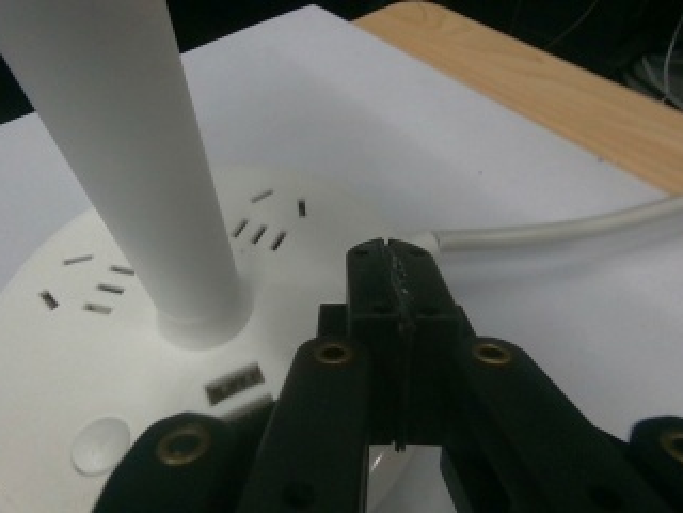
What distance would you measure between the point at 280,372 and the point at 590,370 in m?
0.09

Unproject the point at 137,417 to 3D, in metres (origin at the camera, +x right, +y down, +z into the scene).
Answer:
(-0.045, 0.035, 0.101)

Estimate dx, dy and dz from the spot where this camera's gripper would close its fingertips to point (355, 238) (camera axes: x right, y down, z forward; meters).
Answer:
(-0.004, -0.014, 0.022)

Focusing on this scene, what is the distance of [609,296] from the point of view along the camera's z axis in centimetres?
15.6

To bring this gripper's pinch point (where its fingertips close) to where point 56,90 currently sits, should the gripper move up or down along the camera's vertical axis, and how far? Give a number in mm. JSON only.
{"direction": "up", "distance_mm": 31}

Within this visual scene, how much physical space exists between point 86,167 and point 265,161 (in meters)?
0.13

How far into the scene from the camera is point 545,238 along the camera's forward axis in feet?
0.51

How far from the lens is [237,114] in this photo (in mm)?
222

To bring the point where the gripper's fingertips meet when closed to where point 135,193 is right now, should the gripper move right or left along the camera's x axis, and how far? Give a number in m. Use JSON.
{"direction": "left", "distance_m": 0.042}

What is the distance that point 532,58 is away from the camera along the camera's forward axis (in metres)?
0.30

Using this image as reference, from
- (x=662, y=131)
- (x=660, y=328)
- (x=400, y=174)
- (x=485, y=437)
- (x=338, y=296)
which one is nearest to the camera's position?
(x=485, y=437)

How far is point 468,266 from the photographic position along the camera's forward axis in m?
0.16

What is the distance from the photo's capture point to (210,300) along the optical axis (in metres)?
0.10

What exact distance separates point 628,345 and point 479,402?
10.7 centimetres

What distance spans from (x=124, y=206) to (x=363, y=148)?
5.56 inches

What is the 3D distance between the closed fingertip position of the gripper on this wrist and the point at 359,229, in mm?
29

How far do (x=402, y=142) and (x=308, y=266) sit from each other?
4.14 inches

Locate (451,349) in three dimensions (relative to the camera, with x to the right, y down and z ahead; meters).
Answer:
(0.018, 0.015, 0.076)

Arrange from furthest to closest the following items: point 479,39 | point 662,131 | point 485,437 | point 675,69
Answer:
1. point 675,69
2. point 479,39
3. point 662,131
4. point 485,437

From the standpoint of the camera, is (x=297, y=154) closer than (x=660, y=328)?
No

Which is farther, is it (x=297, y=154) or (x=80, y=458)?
(x=297, y=154)

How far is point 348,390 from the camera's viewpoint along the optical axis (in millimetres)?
64

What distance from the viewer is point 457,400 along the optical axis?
0.236ft

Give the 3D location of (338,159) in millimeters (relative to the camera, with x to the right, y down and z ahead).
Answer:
(-1, -42, 202)

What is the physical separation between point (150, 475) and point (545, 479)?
1.73 inches

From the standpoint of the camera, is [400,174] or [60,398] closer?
[60,398]

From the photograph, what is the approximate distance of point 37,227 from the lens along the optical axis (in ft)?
0.57
